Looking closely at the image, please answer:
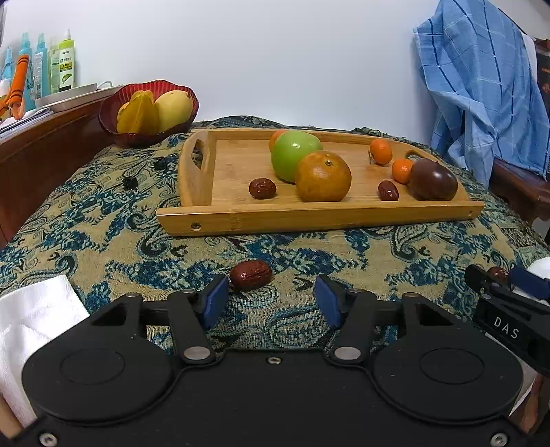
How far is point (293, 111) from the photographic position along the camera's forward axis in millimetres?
711

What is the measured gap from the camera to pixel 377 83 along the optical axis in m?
0.678

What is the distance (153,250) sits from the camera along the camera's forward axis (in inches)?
7.78

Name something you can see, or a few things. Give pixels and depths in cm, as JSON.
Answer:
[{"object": "dark purple fruit", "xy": [433, 179], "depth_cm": 25.5}, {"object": "green apple", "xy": [292, 152], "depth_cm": 26.6}, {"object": "wooden tray", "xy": [309, 220], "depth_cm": 22.2}, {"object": "red bowl", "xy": [113, 127], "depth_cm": 42.4}, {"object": "loose red date", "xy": [251, 275], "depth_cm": 16.9}]

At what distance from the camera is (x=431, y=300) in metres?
0.176

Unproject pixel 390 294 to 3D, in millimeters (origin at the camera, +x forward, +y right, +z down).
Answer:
(181, 92, 61)

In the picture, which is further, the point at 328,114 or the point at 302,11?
the point at 328,114

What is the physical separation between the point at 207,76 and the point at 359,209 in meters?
0.620

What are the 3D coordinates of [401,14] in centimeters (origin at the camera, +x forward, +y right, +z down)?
(54.5, 40.6, -64.1)

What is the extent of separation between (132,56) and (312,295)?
0.784m

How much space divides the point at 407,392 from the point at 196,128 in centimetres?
55.9

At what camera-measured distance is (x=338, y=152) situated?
0.402 metres

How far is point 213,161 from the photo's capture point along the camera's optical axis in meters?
0.328

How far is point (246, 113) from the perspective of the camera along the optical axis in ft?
2.301

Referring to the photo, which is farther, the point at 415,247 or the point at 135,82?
the point at 135,82

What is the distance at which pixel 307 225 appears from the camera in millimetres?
226

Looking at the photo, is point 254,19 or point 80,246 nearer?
point 80,246

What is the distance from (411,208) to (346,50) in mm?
620
